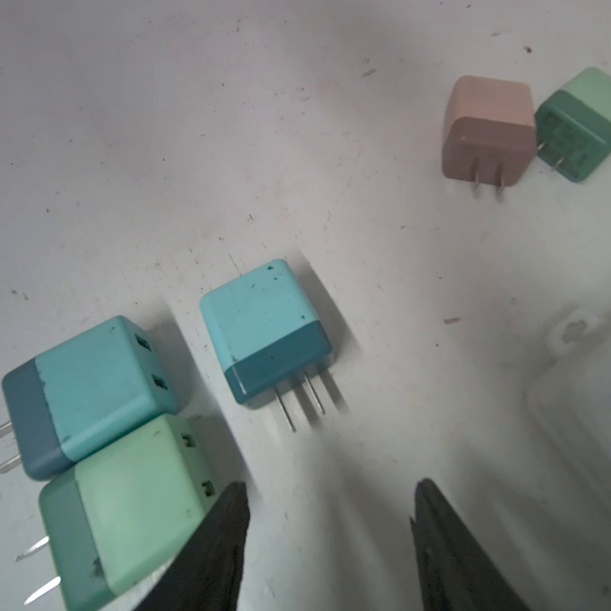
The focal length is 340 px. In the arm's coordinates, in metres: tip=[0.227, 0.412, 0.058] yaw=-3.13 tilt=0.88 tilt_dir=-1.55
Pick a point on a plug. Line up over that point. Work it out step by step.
Plug: at (90, 389)
Spot straight below the gripper: (328, 484)
Error right in the picture ≈ -0.086 m
Error up in the picture ≈ 0.030 m
Picture right, in the arm's axes = (cos(yaw), sin(yaw)) = (cos(-3.13), sin(-3.13)) = (-1.000, -0.012)
Picture up, in the arm's axes = (-sin(yaw), cos(yaw)) = (0.012, -1.000)
Move = error right × picture right + error up × picture up = -0.086 × (-1.000, -0.012) + 0.030 × (0.012, -1.000) = (0.086, -0.029) m
New position = tip + move = (0.227, 0.412) + (0.086, -0.029) = (0.313, 0.383) m
Distance to move = √(0.086² + (-0.029)²) = 0.091 m
Lined up before moving (within 0.02 m)? 0.091 ≥ 0.02, so no
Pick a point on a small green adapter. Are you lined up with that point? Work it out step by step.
Small green adapter: at (592, 111)
Spot straight below the gripper: (328, 484)
Error right in the picture ≈ 0.133 m
Error up in the picture ≈ 0.158 m
Picture right, in the arm's axes = (cos(yaw), sin(yaw)) = (cos(-3.13), sin(-3.13)) = (-1.000, -0.012)
Picture up, in the arm's axes = (-sin(yaw), cos(yaw)) = (0.012, -1.000)
Move = error right × picture right + error up × picture up = 0.133 × (-1.000, -0.012) + 0.158 × (0.012, -1.000) = (-0.131, -0.160) m
New position = tip + move = (0.227, 0.412) + (-0.131, -0.160) = (0.096, 0.252) m
Distance to move = √((-0.131)² + (-0.160)²) = 0.207 m
Lined up (within 0.02 m)? 0.207 ≥ 0.02, so no
